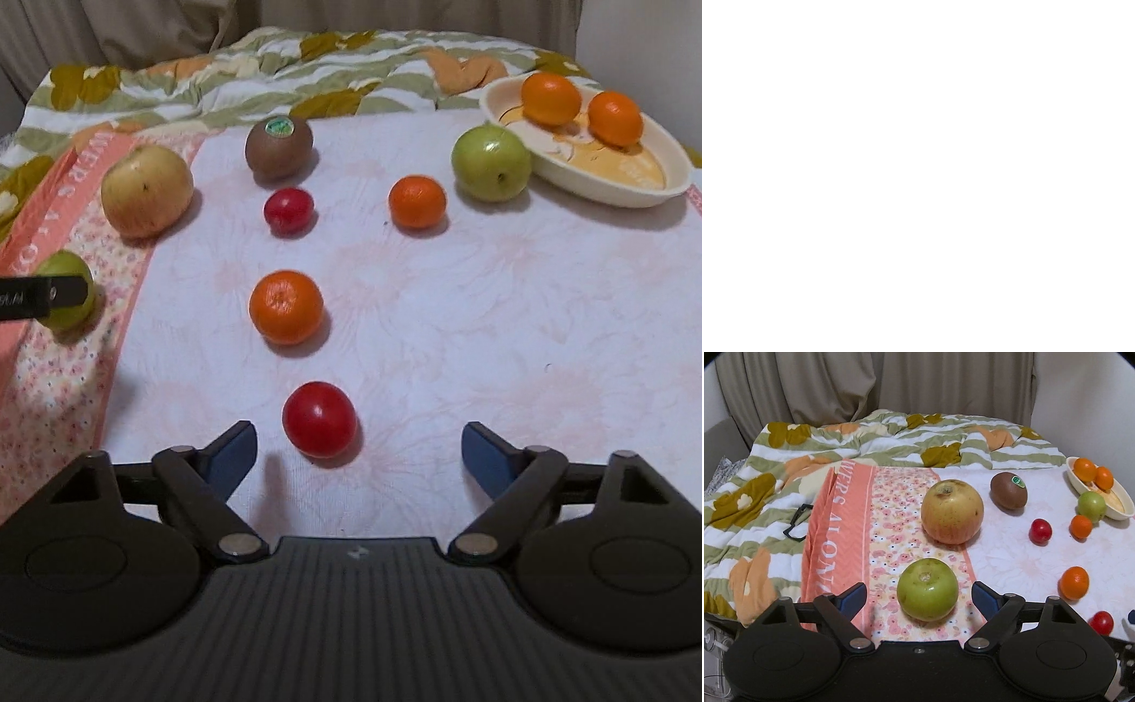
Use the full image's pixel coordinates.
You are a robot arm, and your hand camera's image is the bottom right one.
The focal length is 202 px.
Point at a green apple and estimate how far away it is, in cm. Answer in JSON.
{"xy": [928, 589], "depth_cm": 14.7}
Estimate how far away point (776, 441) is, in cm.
68.7
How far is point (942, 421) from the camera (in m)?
0.975
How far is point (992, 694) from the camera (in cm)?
3.8
